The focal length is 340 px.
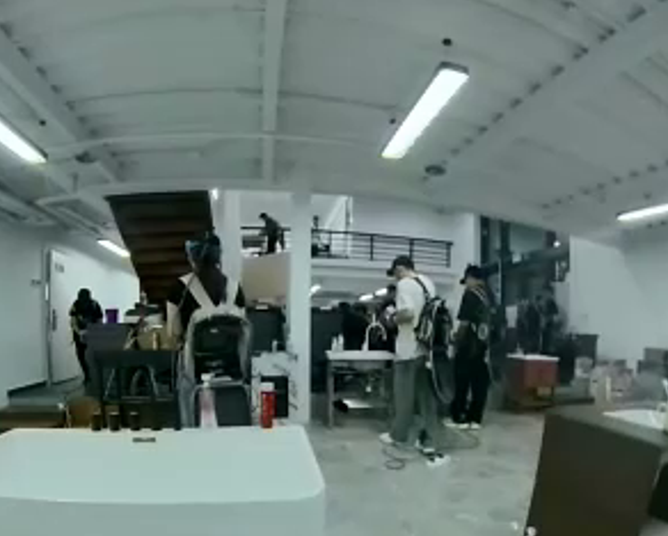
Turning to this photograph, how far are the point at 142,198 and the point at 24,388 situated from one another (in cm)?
293.8

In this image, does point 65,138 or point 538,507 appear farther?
point 65,138

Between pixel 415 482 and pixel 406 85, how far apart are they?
9.596 feet

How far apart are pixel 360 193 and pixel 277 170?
970mm

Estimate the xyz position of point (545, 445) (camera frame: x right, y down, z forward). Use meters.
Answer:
(0.798, 0.602, 1.035)

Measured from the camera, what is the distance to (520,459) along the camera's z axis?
234.7 cm

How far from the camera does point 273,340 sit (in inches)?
148.28

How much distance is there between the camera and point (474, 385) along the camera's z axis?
3.261 m

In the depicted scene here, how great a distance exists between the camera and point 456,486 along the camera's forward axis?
1.881 m

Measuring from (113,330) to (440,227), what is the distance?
17.339 feet

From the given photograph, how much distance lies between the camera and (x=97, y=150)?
311.9cm

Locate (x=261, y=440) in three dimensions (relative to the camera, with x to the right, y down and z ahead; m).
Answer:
(-0.298, 0.683, 1.249)

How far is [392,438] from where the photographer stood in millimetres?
2842

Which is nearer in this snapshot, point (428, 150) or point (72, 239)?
point (428, 150)

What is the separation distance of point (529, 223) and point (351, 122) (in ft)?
9.672

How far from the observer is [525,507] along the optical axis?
1.556 meters

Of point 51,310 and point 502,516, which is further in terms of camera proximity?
point 51,310

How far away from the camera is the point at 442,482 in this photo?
1.960 meters

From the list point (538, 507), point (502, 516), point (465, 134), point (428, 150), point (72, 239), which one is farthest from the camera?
point (72, 239)

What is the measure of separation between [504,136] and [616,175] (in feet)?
5.960

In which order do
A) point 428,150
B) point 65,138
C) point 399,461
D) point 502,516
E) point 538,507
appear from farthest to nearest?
point 428,150, point 65,138, point 399,461, point 502,516, point 538,507

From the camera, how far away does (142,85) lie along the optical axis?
8.257 feet

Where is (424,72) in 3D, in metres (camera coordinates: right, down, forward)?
(0.641, -1.461, 2.523)
